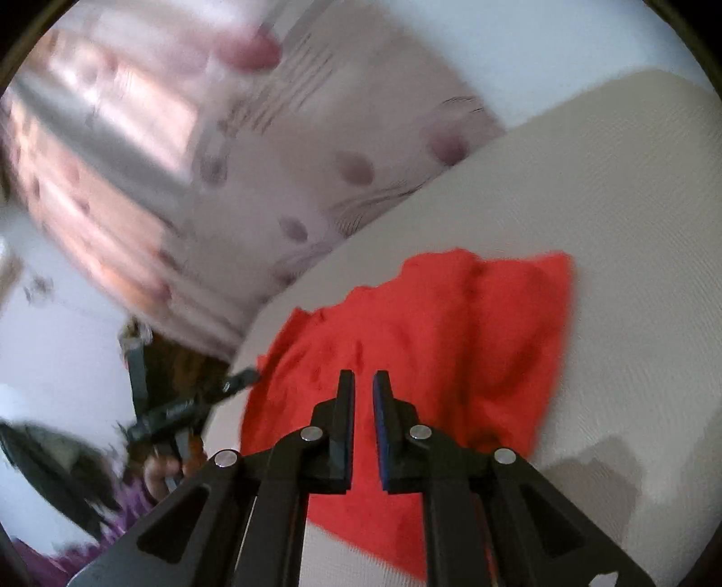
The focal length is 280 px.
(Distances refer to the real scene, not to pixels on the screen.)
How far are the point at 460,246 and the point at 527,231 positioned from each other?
3.06 inches

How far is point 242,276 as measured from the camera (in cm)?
73.7

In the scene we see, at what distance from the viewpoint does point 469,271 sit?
19.5 centimetres

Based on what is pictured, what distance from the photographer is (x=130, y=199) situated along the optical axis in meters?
0.534

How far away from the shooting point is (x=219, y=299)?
84.3 centimetres

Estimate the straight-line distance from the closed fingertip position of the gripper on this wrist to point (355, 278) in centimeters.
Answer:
30.6

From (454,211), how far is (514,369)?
23.4cm

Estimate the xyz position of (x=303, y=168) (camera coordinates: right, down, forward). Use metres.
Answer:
(-0.094, -0.229, 0.423)

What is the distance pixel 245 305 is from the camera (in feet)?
2.790

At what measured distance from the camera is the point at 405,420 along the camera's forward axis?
0.286 ft

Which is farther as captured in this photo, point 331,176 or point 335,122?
point 331,176

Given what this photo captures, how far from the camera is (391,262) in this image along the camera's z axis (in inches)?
14.41

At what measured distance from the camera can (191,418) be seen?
23.2cm

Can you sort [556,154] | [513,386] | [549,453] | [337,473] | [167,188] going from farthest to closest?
[167,188], [556,154], [513,386], [549,453], [337,473]

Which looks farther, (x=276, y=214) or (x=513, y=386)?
(x=276, y=214)

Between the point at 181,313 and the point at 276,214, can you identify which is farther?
the point at 181,313

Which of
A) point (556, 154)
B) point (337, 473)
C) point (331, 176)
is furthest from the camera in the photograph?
point (331, 176)

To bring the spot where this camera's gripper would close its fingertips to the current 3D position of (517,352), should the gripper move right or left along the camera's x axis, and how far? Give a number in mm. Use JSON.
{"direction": "right", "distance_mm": 89}

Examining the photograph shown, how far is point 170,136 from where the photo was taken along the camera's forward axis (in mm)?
415

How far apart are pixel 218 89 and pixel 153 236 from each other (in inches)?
21.23

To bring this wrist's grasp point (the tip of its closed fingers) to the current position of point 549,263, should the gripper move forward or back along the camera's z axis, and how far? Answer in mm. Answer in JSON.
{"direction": "forward", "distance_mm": 23}

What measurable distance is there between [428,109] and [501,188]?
174 mm

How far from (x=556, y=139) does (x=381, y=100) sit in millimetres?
246

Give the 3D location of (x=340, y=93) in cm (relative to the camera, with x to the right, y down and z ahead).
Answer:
(-2.7, -30.8, 32.0)

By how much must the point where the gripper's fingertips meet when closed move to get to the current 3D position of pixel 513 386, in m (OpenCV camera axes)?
(0.087, 0.010, 0.008)

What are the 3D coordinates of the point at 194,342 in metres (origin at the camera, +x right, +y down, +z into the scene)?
(-0.766, 0.175, 1.120)

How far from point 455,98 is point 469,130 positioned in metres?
0.057
